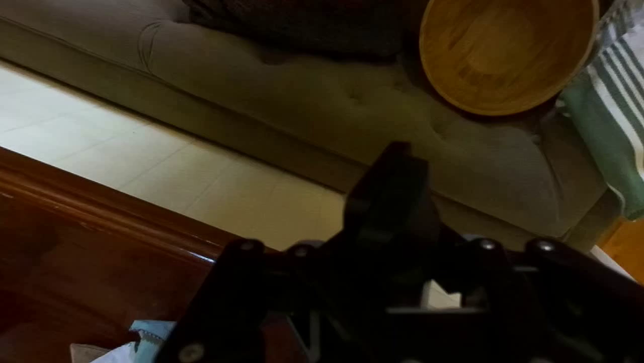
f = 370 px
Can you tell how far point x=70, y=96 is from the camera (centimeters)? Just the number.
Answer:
61.8
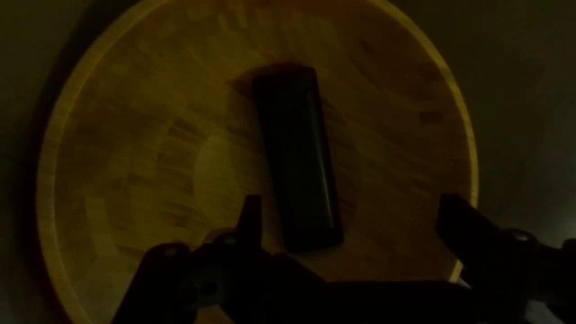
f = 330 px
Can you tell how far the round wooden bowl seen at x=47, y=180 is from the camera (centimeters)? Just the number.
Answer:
16.6
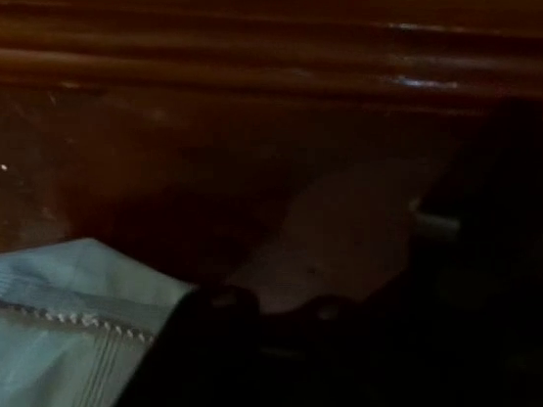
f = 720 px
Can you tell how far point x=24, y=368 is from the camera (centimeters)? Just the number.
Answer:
19.7
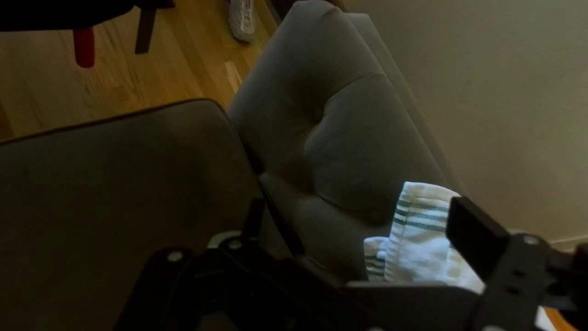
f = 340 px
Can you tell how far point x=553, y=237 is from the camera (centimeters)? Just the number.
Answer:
140.1
